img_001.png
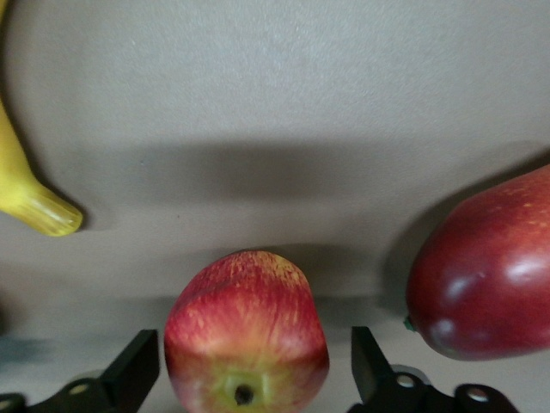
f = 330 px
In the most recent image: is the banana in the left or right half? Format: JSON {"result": "left"}
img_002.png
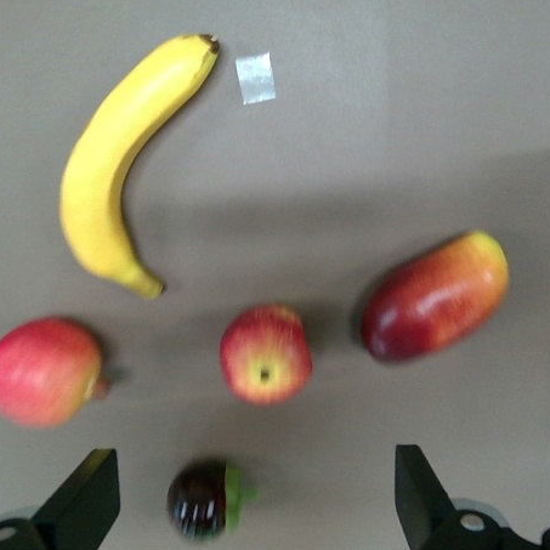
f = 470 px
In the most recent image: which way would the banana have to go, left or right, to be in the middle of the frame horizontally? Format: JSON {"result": "right"}
